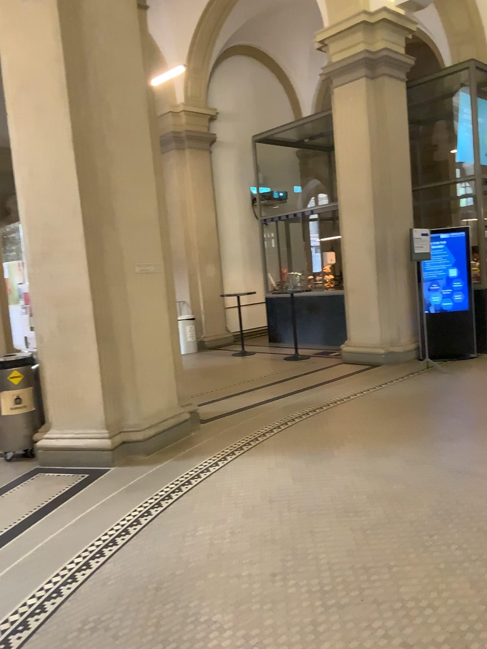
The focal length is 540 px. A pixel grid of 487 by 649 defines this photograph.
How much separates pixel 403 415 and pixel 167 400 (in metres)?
2.17

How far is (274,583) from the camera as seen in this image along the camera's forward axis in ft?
8.34

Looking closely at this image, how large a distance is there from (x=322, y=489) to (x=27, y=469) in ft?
7.95

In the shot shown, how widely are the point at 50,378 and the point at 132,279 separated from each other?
1.07m

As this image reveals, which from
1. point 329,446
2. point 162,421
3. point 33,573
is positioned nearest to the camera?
point 33,573

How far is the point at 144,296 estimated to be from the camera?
470 centimetres

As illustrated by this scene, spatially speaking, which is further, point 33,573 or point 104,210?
point 104,210

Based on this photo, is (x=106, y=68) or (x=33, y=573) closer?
(x=33, y=573)

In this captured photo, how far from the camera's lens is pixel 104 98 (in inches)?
175

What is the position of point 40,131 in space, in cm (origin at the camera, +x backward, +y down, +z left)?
(-430, -152, 162)

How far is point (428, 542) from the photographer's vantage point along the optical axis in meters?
2.77

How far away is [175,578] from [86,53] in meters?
3.93

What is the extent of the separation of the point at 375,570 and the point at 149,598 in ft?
3.49

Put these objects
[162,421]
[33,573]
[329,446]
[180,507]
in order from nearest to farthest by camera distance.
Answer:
[33,573] → [180,507] → [329,446] → [162,421]

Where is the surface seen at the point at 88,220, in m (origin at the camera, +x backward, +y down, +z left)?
(-4.39, -0.83, 1.26)

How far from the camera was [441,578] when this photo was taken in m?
2.46

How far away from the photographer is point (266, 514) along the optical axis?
324 centimetres

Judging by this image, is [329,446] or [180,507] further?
[329,446]

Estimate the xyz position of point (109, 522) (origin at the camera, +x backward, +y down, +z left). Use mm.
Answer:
(-3309, 1220, 827)

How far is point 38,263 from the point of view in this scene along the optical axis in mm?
4414

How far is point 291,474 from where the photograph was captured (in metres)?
3.85

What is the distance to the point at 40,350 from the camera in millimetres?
4527

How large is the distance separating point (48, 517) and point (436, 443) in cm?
286
